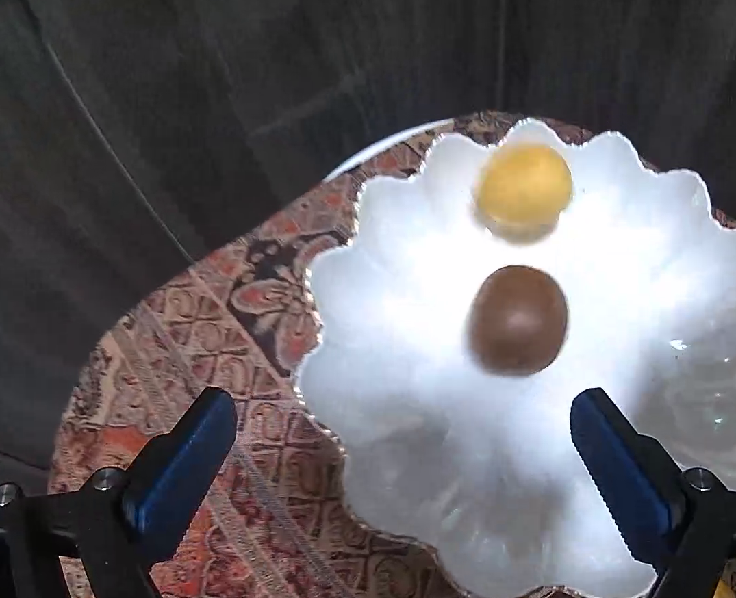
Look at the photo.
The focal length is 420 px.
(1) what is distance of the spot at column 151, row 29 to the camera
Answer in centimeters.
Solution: Approx. 22.9 cm
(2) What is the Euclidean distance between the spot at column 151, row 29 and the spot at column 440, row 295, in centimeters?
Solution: Approx. 28.1 cm
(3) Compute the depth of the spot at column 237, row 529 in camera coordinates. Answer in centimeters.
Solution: Approx. 22.2 cm
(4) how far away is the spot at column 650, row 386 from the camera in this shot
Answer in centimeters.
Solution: Approx. 21.6 cm
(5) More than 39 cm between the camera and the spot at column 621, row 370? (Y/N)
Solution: N
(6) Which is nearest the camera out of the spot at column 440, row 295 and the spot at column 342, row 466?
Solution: The spot at column 342, row 466
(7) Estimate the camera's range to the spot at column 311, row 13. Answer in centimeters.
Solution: Approx. 29.3 cm
